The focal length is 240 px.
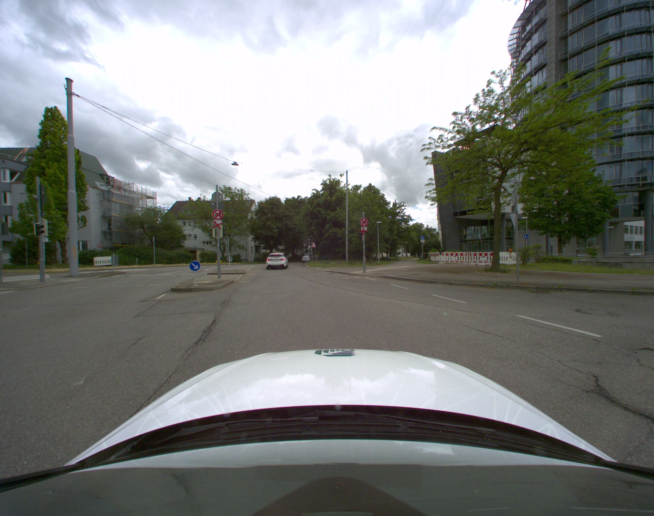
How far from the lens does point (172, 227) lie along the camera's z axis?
35058mm

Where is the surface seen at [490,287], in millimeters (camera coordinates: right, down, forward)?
(6373, 1240, 9797)

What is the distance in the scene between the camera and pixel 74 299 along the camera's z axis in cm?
848

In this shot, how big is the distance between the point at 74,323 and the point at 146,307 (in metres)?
1.57

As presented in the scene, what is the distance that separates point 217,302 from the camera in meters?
7.65

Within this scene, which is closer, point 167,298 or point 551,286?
point 167,298

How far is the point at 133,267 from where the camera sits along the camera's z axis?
985 inches

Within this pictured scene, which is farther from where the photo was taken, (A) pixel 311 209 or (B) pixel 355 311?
(A) pixel 311 209

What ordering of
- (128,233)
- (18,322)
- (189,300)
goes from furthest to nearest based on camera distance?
(128,233) > (189,300) > (18,322)

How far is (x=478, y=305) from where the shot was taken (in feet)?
21.7

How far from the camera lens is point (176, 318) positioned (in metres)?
5.92

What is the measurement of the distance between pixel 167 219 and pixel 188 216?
11.0m

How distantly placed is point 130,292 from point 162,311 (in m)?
4.85

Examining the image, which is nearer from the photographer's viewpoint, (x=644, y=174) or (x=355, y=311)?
(x=355, y=311)

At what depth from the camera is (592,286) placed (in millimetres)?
9087

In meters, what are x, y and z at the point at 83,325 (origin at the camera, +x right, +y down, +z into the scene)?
(-5.36, 1.48, 5.29)

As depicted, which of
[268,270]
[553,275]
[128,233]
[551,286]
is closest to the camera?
[551,286]

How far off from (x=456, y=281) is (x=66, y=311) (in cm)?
1359

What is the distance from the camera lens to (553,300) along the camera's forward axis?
7332mm

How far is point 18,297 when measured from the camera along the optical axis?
29.1ft

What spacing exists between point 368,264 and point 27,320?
65.3 feet

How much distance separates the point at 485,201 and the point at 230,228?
40151 millimetres

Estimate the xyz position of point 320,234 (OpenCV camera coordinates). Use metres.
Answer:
(-1.58, -2.99, 33.27)
